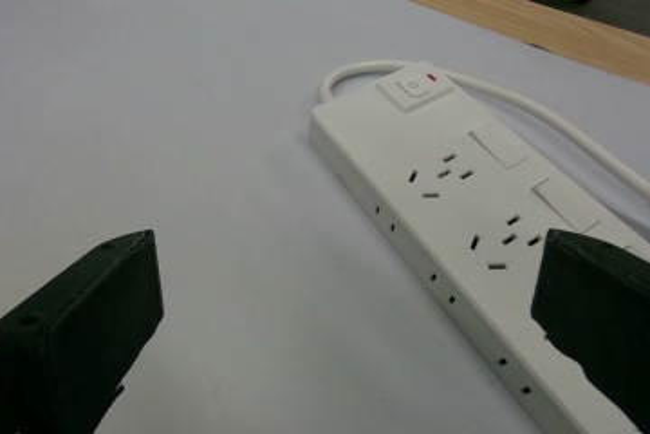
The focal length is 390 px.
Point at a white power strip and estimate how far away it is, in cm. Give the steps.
Pixel: (463, 194)
Endpoints: (438, 299), (578, 187)
Size in the image = √((578 − 438)² + (299 − 187)²) = 179 px
Real size ≈ 8.8 cm
Distance from the camera = focal length × real size ÷ size in the image = 390 × 8.8 ÷ 179 = 19.2 cm
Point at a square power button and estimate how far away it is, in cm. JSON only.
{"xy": [412, 85], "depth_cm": 22.9}
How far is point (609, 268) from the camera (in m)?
0.071
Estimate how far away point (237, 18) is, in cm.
32.1
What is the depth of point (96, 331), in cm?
6.8
